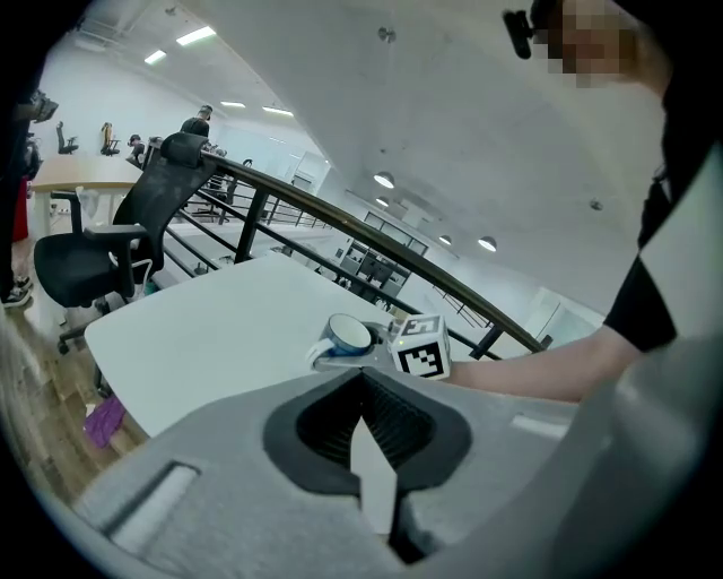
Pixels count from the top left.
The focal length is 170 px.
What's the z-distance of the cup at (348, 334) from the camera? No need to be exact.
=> 26 centimetres.
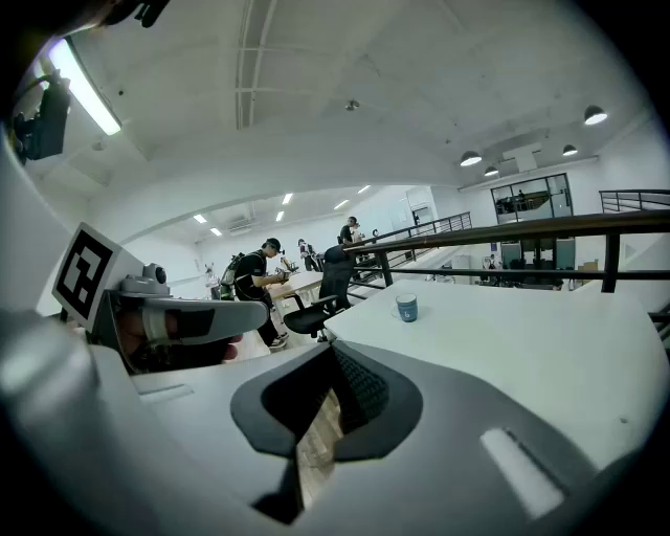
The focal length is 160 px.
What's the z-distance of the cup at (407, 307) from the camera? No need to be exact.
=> 53 centimetres.
